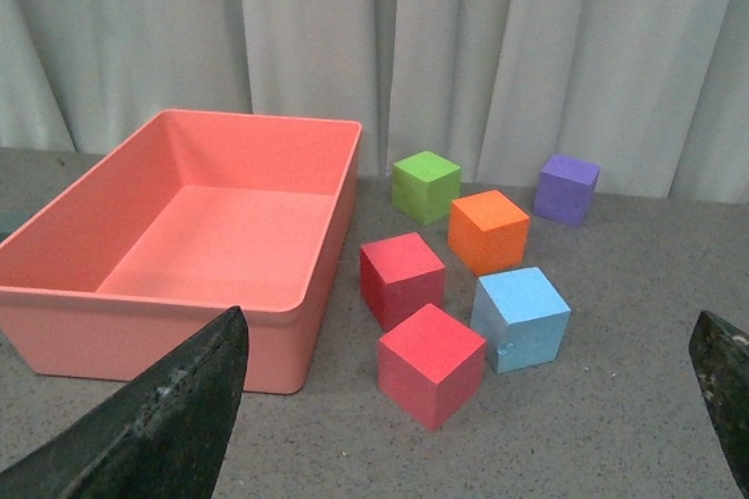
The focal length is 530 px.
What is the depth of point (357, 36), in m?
0.635
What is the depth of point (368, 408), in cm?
41.5
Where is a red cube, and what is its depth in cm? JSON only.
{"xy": [430, 355], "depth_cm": 38.7}
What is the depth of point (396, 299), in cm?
46.6
